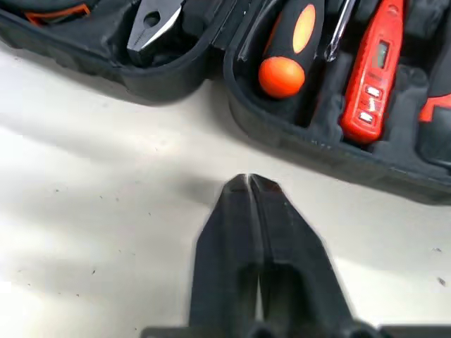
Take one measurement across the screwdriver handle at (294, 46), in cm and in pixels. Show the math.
True size: about 2.1 cm
Endpoints: (270, 37), (315, 55)
Apparent size = sqrt((315 - 270)^2 + (55 - 37)^2) = 48 px
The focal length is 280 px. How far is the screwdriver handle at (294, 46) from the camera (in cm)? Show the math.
Distance from the camera = focal length * true size / apparent size = 280 * 2.1 / 48 = 12.2 cm
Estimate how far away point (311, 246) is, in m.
0.064
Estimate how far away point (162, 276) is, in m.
0.105
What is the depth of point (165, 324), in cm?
10.0
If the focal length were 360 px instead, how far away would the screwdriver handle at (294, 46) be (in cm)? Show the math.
Distance from the camera = focal length * true size / apparent size = 360 * 2.1 / 48 = 15.8 cm
